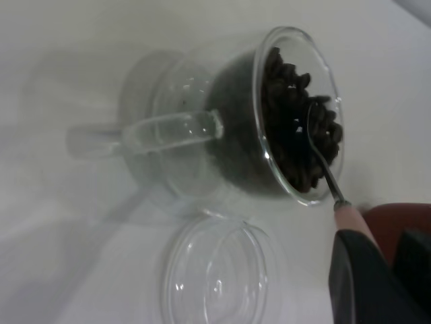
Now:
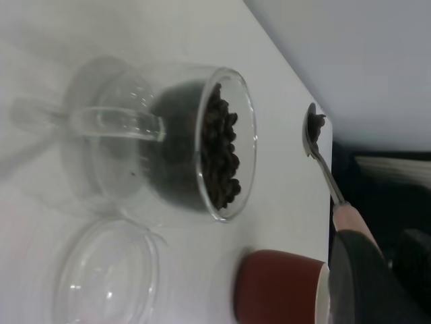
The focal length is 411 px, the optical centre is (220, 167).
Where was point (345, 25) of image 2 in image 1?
out of view
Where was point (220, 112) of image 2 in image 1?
[286, 79]
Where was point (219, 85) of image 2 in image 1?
[276, 49]
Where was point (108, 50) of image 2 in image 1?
[153, 45]
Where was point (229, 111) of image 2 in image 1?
[299, 74]
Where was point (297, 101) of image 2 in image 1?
[390, 23]
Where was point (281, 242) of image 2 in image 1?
[403, 187]
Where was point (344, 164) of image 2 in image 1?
out of view
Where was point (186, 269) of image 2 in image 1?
[296, 247]
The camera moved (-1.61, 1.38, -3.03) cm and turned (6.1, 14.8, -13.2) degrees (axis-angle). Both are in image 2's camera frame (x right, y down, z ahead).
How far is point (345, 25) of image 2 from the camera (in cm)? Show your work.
Same point in image 1: out of view, so can't triangulate
Depth by eye ≈ 59.9 cm
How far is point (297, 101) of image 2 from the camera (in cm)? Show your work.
Same point in image 1: (390, 23)
Lens distortion: small
Without the rotation = (390, 23) rotated by (-6.1, -14.8, 13.2) degrees = (294, 106)
Disparity in y = 106 - 101 = 5 px, too small to triangulate
Depth by eye ≈ 72.2 cm
